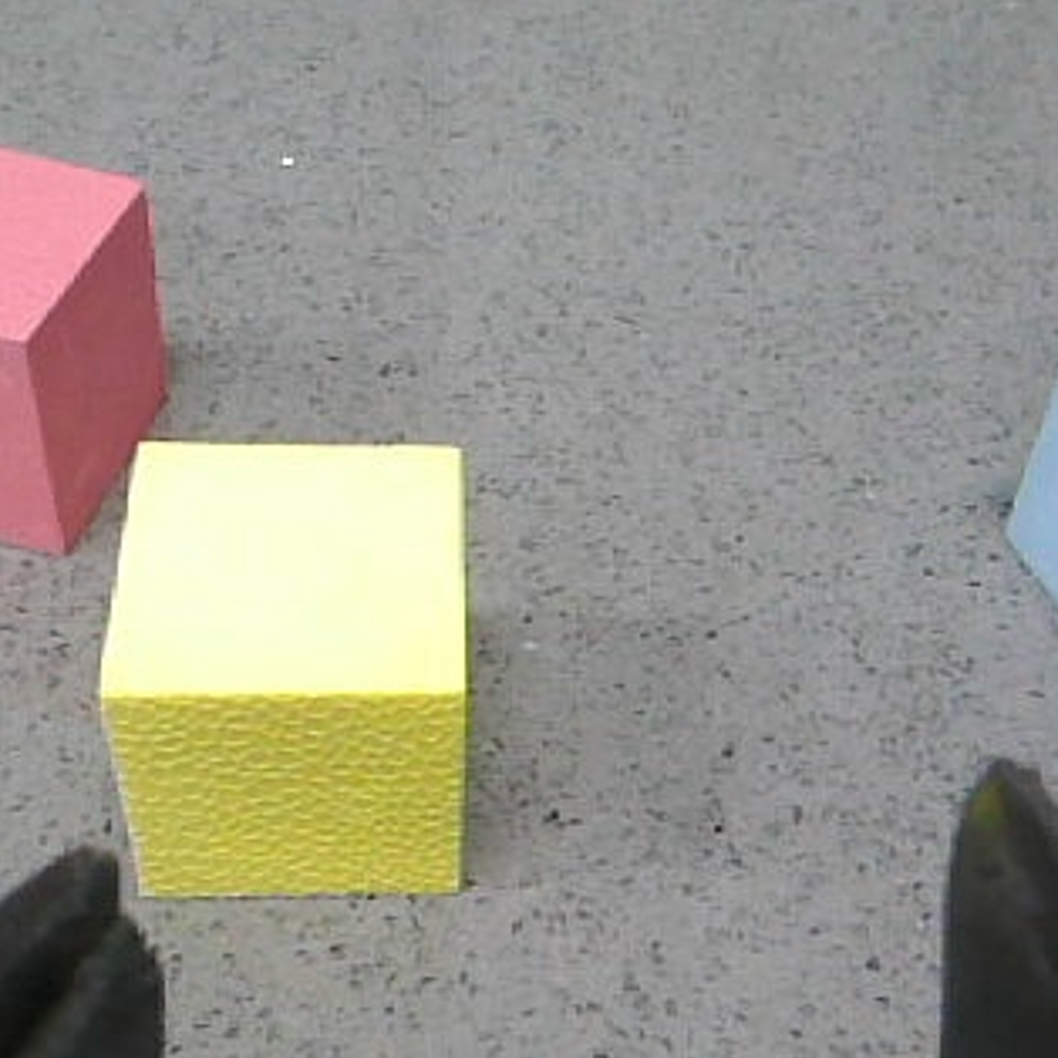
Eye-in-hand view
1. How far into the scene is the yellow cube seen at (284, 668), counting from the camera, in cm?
27.4 cm
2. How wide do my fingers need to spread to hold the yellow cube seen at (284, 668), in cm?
5.9 cm
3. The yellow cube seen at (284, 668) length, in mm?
84 mm
